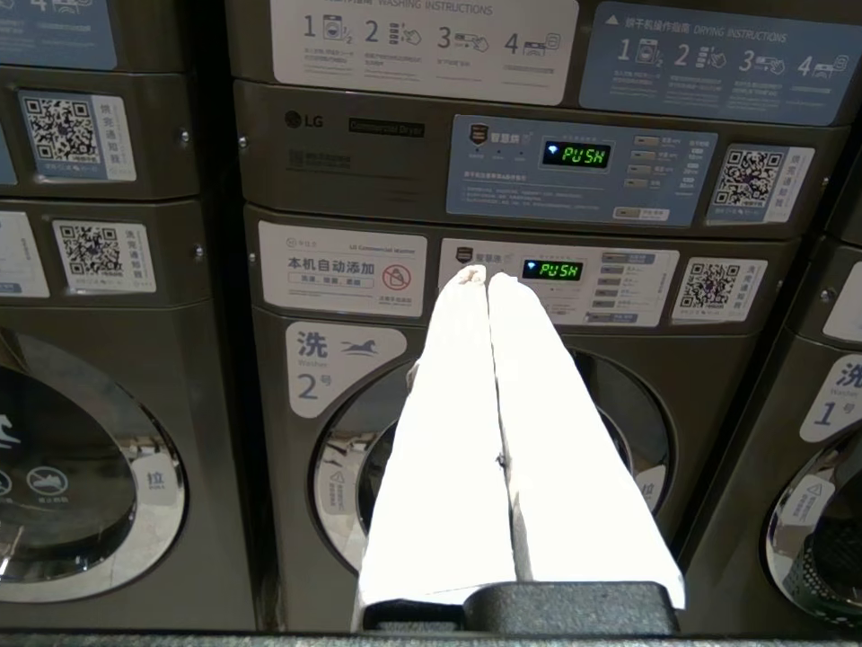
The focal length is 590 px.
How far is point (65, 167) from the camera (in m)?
0.596
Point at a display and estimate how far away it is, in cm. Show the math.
Position in the image: (565, 154)
Opposite edges: (544, 152), (609, 157)
Size in the image = √((609 - 544)² + (157 - 152)²) = 65 px
True size ≈ 6.8 cm
Depth = focal length × true size / size in the image = 590 × 6.8 / 65 = 61.7 cm
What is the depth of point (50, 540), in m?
0.896
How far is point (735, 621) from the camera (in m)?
1.020
